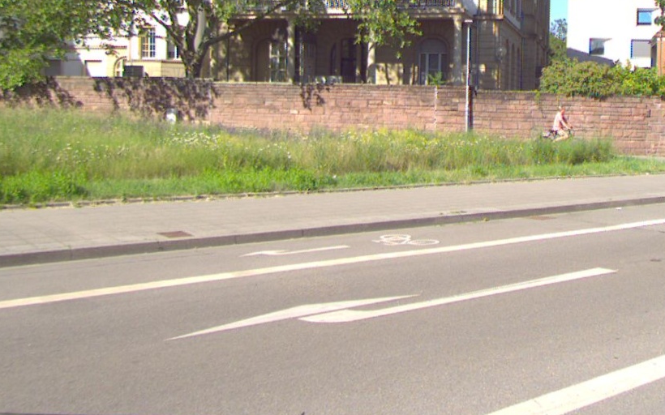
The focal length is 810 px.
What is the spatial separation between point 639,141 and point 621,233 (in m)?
20.1

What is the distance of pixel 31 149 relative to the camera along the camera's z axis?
44.5ft

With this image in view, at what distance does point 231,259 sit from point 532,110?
888 inches

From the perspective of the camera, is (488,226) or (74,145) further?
(74,145)

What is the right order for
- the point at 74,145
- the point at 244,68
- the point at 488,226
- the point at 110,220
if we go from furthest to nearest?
1. the point at 244,68
2. the point at 74,145
3. the point at 488,226
4. the point at 110,220

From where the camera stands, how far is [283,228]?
1055cm

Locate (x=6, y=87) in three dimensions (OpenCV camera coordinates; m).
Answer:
(-14.39, -5.20, 36.46)

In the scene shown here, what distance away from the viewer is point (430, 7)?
3892 cm

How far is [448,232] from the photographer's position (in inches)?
437

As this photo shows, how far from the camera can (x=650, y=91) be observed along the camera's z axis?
2943 centimetres

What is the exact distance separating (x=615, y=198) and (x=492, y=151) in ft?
17.2

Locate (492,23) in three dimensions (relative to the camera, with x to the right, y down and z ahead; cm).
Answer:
(842, -923, 4093)

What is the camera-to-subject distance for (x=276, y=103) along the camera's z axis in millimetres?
31519

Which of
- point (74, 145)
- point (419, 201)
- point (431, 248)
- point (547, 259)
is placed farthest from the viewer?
point (74, 145)

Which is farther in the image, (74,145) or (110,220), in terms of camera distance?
(74,145)

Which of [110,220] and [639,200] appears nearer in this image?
[110,220]

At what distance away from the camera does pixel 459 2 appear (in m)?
38.6

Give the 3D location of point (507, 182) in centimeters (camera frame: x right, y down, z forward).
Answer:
(368, -50, 1667)

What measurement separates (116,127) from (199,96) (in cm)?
1297

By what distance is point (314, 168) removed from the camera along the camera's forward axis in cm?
1474

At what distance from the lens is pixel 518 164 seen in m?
18.6

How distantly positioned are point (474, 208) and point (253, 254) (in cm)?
485

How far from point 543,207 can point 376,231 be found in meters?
3.94
